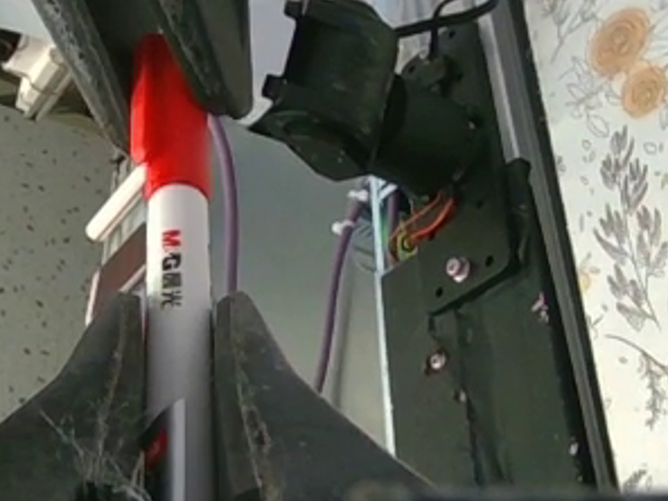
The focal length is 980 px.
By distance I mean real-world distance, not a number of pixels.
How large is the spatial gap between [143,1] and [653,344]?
355mm

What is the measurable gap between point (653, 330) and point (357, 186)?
0.28m

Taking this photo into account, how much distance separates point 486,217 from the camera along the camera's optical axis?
1.906 ft

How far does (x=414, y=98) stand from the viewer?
1.924 feet

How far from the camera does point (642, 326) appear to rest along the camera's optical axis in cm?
48.0

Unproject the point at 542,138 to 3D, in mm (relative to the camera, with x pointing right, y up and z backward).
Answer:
(117, 65, -582)

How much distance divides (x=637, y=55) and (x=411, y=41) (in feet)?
0.68

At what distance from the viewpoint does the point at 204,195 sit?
0.16 meters

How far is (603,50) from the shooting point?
56.0 cm

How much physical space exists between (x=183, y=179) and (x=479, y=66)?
50.2 cm

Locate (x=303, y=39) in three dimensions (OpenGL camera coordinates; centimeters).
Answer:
(-1.8, 11.6, -53.5)

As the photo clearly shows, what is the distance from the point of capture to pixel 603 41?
56.1 centimetres

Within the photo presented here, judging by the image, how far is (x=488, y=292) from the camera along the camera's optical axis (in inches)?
22.33

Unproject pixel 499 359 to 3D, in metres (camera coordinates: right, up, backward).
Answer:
(0.086, -0.057, -0.545)

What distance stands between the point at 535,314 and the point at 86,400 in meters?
0.46

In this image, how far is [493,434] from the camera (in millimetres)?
532

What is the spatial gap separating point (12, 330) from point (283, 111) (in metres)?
2.04

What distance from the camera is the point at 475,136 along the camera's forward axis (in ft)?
1.99
